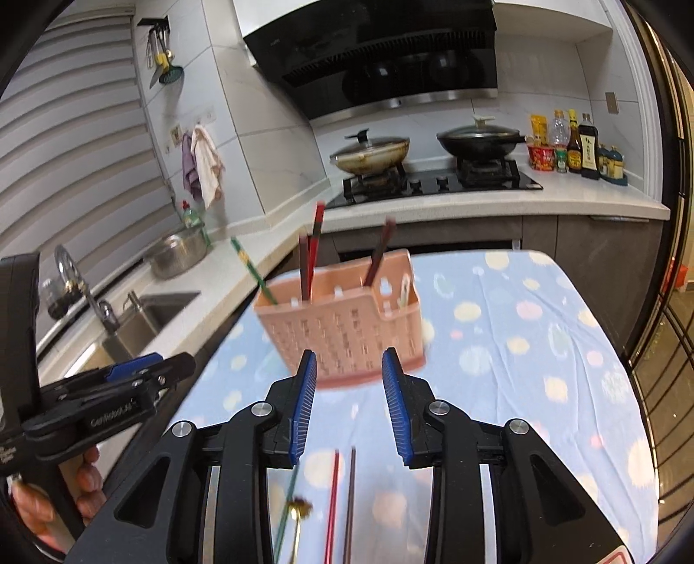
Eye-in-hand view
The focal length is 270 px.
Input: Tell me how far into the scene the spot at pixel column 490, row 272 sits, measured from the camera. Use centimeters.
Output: About 46.5 centimeters.
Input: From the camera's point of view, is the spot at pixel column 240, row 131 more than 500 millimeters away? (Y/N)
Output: Y
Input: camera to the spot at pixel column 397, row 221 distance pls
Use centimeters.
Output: Looks like 74.6 centimeters.
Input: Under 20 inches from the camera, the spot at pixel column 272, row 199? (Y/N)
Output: N
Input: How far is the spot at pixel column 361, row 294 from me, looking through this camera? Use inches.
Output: Somewhere near 10.6 inches.
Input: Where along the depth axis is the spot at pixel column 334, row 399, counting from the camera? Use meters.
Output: Approximately 0.334 meters.
